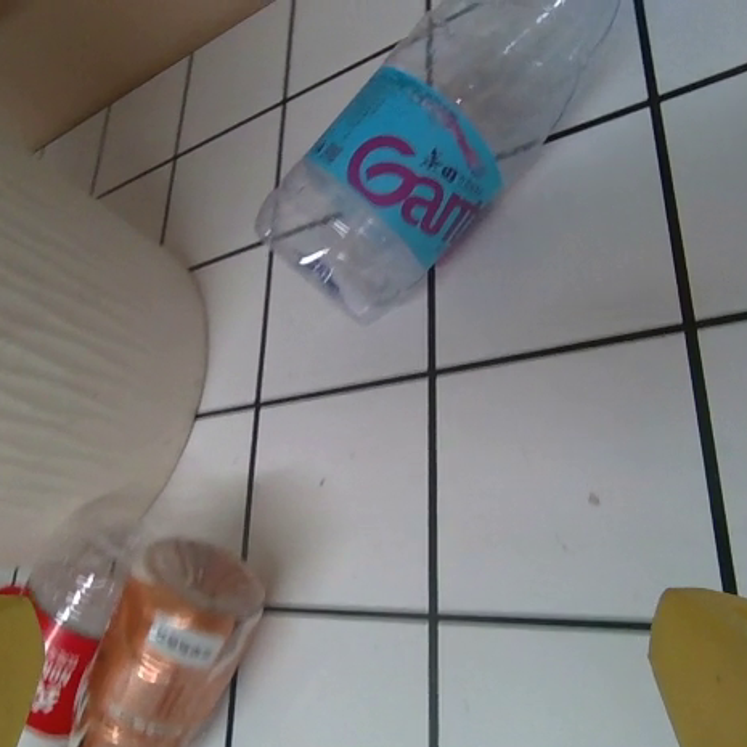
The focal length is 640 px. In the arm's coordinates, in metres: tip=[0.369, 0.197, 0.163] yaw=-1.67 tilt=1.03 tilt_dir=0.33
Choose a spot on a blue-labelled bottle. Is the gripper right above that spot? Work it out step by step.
Blue-labelled bottle: pixel (420, 177)
Where the gripper would land: (608, 651)
Gap right in the image ~ -0.020 m
Gap up in the image ~ 0.162 m
Image right, in the arm's axes = (cos(yaw), sin(yaw)) = (cos(-1.67), sin(-1.67)) = (-0.099, -0.995)
Image up, in the arm's axes = (-sin(yaw), cos(yaw)) = (0.995, -0.099)
Move = gap right * image right + gap up * image up = -0.020 * (-0.099, -0.995) + 0.162 * (0.995, -0.099) = (0.163, 0.004) m
Target = tip + move = (0.369, 0.197) + (0.163, 0.004) = (0.532, 0.201) m
Distance to move = sqrt(0.163**2 + 0.004**2) = 0.163 m
Lined up (within 0.02 m)? 0.163 >= 0.02, so no
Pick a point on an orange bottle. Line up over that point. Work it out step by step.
Orange bottle: pixel (163, 644)
Where the gripper would land: (608, 651)
Gap right in the image ~ -0.143 m
Gap up in the image ~ 0.006 m
Image right, in the arm's axes = (cos(yaw), sin(yaw)) = (cos(-1.67), sin(-1.67)) = (-0.099, -0.995)
Image up, in the arm's axes = (-sin(yaw), cos(yaw)) = (0.995, -0.099)
Move = gap right * image right + gap up * image up = -0.143 * (-0.099, -0.995) + 0.006 * (0.995, -0.099) = (0.020, 0.142) m
Target = tip + move = (0.369, 0.197) + (0.020, 0.142) = (0.389, 0.339) m
Distance to move = sqrt(0.020**2 + 0.142**2) = 0.143 m
Already lined up (within 0.02 m)? 0.143 >= 0.02, so no
